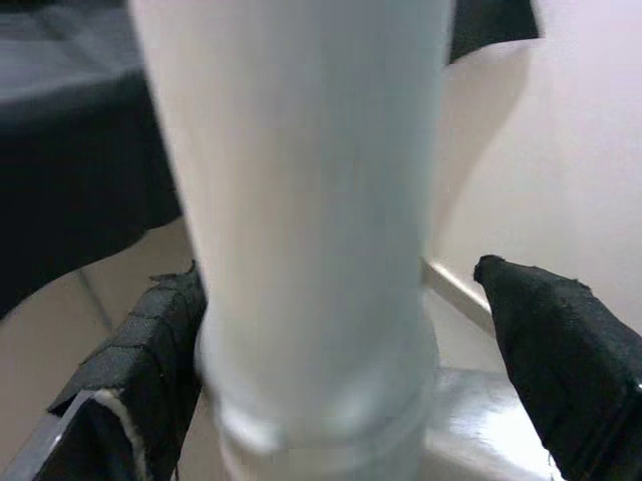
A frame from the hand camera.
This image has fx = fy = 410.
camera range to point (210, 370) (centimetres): 8
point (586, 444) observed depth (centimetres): 6
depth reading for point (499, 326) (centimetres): 9
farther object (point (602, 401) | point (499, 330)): point (499, 330)
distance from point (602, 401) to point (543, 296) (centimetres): 2
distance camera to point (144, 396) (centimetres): 6
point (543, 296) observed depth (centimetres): 8
